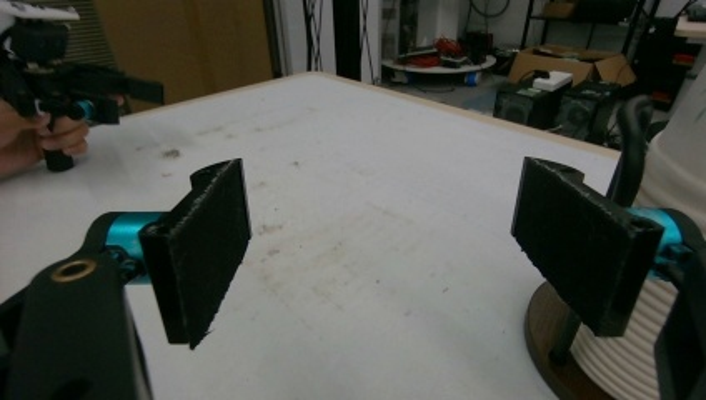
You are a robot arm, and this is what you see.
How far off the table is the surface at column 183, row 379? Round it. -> It's 0 cm up.
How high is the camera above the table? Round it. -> The camera is at 18 cm.
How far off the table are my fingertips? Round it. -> The drop is 11 cm.
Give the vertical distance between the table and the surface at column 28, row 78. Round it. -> It's 10 cm up.
